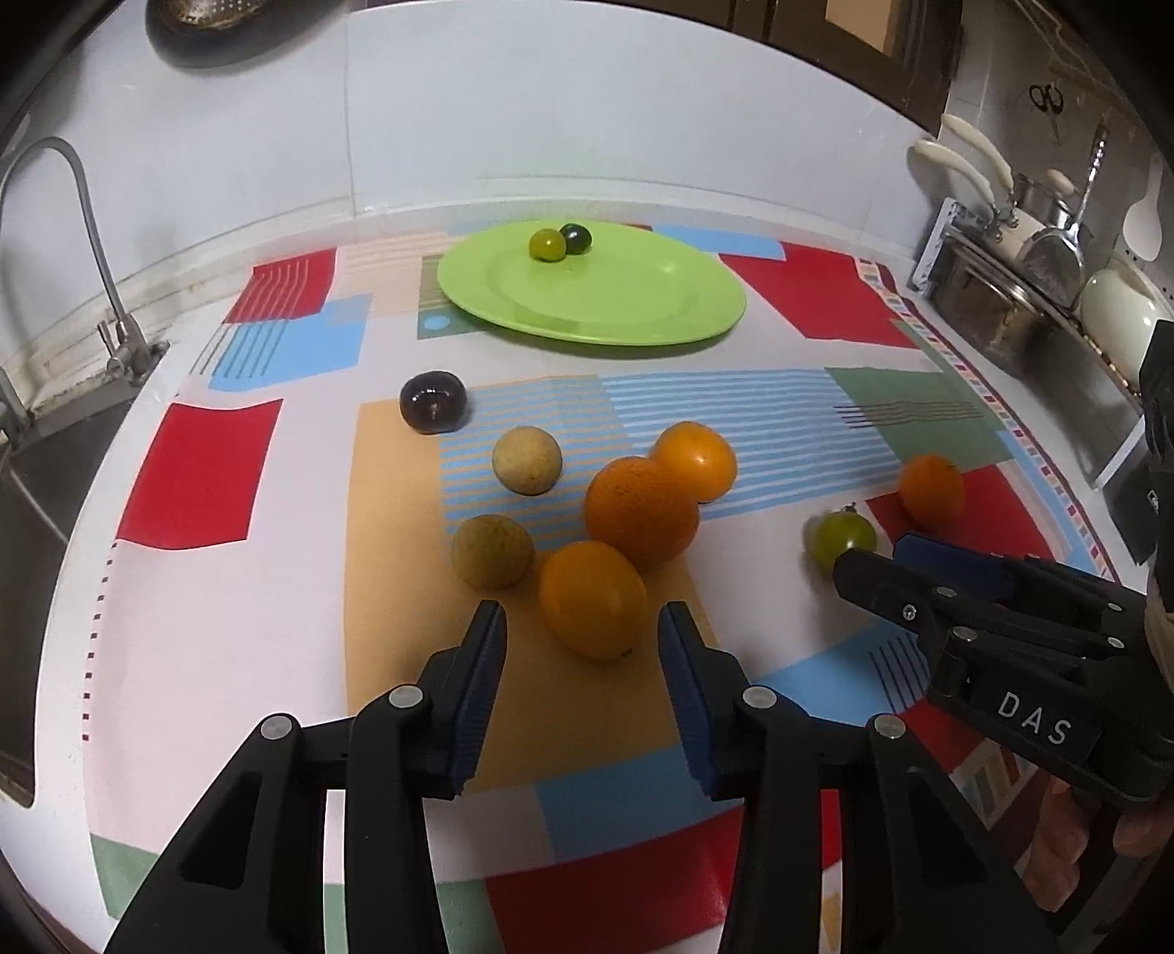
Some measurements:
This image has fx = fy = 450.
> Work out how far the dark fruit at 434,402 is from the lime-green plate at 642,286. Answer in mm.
Approximately 200 millimeters.
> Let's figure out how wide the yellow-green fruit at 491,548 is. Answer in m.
Approximately 0.027 meters.
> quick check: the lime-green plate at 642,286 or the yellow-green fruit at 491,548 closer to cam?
The yellow-green fruit.
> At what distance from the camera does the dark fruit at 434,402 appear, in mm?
Approximately 185 millimeters.
